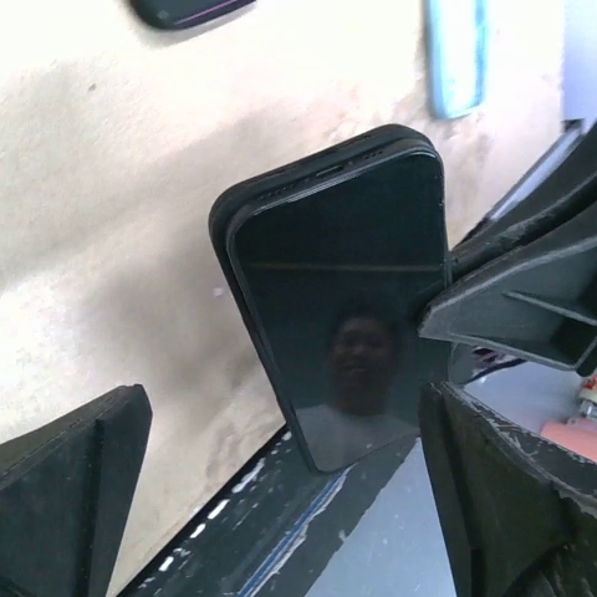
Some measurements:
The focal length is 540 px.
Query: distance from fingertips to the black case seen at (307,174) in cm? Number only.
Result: 6.2
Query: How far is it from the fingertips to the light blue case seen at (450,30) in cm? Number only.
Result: 33.5
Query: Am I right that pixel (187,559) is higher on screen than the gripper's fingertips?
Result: no
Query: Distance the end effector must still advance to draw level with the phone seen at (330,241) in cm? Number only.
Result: 4.3
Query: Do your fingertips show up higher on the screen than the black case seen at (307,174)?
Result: no
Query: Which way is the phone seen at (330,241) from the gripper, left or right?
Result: right
